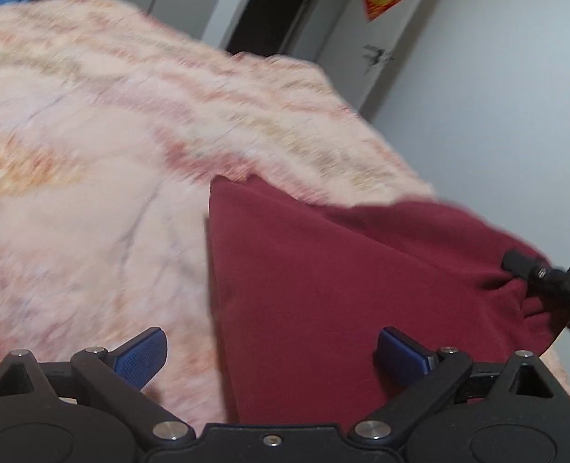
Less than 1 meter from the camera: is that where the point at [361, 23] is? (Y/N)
N
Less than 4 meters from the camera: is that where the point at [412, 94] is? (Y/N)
Y
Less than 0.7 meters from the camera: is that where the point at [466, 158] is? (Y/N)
N
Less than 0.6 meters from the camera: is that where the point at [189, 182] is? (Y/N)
Y
